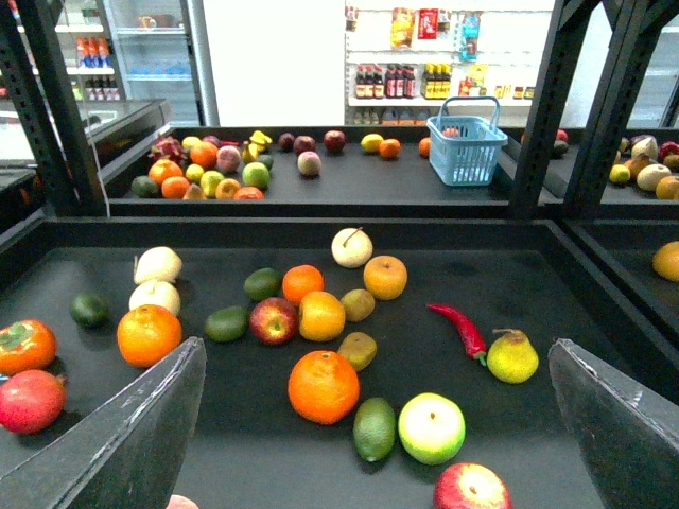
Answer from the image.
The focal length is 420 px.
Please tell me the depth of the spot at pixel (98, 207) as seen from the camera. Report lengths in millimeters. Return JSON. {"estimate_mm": 1013}
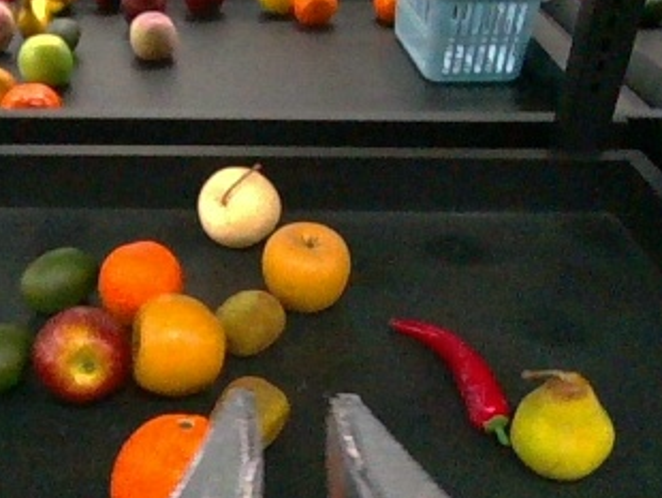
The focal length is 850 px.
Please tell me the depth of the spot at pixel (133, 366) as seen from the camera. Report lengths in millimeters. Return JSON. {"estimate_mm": 732}
